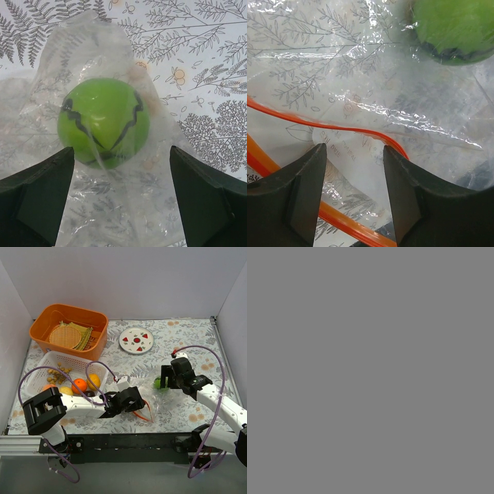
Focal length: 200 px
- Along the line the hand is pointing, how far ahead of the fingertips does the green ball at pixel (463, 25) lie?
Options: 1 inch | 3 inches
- 3 inches
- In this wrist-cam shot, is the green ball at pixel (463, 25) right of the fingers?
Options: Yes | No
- Yes
